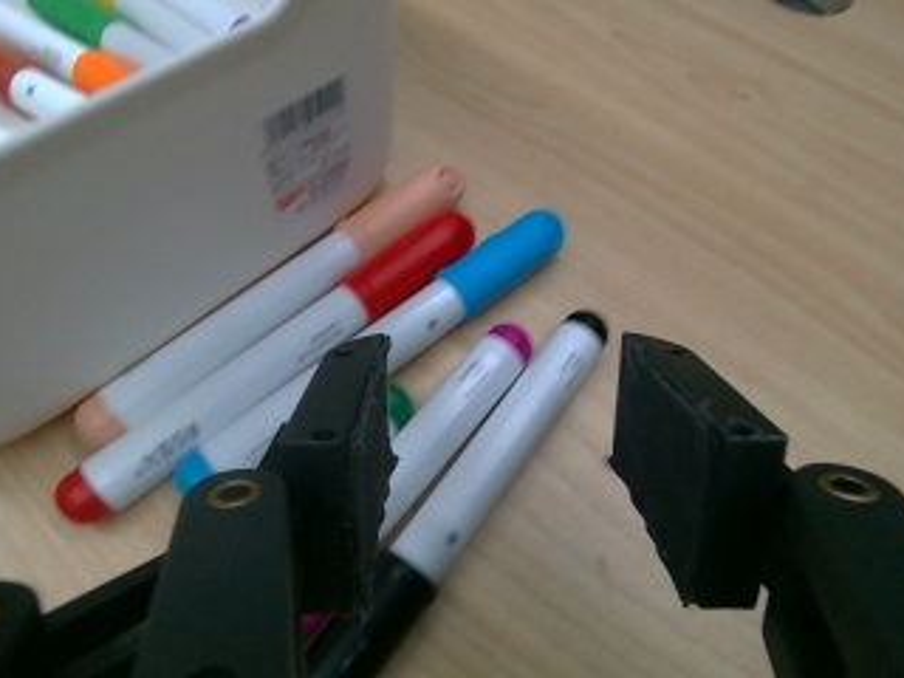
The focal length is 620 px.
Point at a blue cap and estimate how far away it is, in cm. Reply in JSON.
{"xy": [518, 247], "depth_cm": 18.6}
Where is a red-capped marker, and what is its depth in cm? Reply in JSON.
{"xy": [137, 459], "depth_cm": 14.9}
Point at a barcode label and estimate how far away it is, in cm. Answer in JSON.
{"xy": [323, 100], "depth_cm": 14.7}
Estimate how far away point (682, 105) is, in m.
0.246
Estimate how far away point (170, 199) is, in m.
0.132
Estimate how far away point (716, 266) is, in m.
0.208
